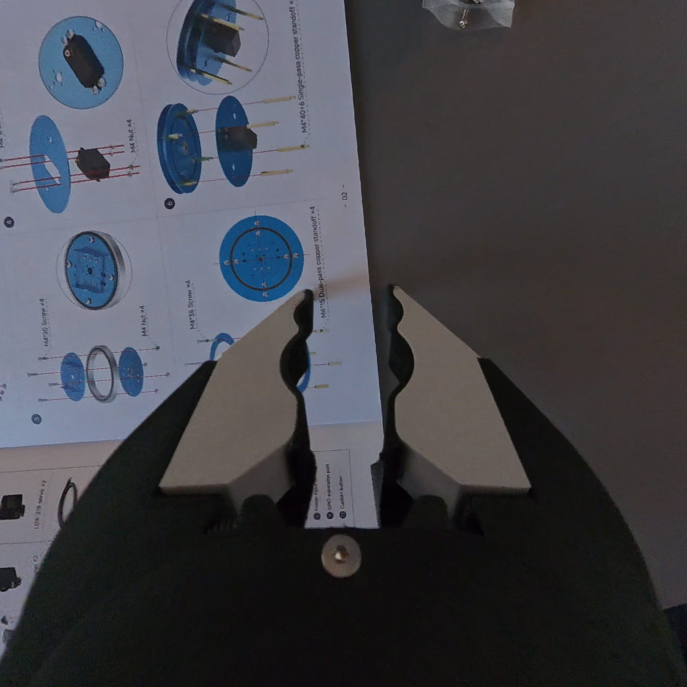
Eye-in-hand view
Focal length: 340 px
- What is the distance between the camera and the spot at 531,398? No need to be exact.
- 15 centimeters
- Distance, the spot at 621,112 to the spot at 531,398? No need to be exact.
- 13 centimeters
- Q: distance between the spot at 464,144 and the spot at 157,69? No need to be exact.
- 14 centimeters
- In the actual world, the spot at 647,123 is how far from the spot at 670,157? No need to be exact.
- 2 centimeters
